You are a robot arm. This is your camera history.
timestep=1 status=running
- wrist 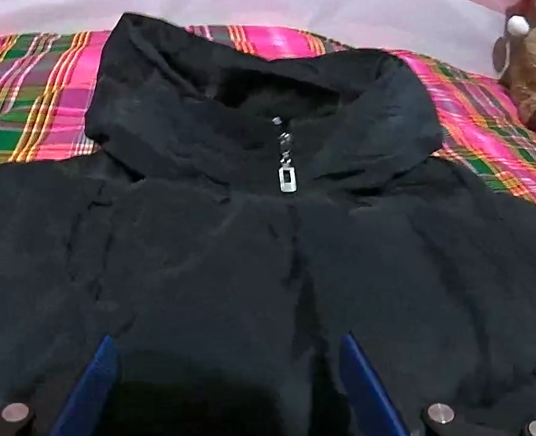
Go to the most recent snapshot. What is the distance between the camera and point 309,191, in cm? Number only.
26
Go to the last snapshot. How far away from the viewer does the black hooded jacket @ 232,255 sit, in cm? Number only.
17
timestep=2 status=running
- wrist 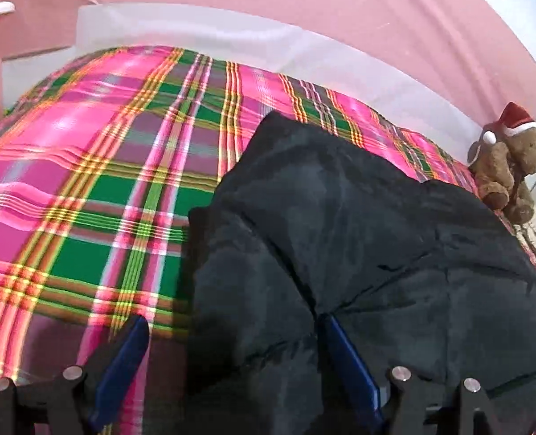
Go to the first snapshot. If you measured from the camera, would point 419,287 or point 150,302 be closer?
point 150,302
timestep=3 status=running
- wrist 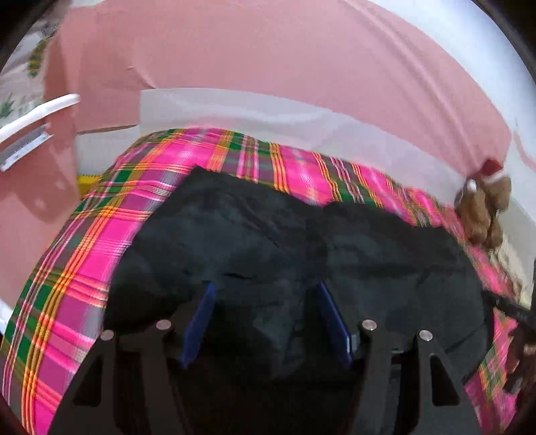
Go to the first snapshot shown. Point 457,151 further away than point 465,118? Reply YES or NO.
NO
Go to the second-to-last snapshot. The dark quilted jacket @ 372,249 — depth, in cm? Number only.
14
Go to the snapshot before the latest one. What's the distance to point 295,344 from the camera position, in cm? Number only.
11
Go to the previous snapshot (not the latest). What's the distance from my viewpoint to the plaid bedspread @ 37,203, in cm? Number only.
16
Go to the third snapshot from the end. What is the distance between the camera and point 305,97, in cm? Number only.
28
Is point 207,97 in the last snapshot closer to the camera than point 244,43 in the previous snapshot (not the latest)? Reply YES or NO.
YES
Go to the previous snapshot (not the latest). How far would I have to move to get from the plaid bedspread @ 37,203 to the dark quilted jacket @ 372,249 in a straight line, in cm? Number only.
24
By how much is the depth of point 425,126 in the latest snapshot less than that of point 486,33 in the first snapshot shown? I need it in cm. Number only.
22
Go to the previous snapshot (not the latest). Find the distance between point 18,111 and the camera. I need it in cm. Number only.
26
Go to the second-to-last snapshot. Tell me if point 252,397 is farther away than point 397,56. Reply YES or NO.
NO
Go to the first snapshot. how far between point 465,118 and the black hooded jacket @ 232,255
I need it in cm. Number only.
57
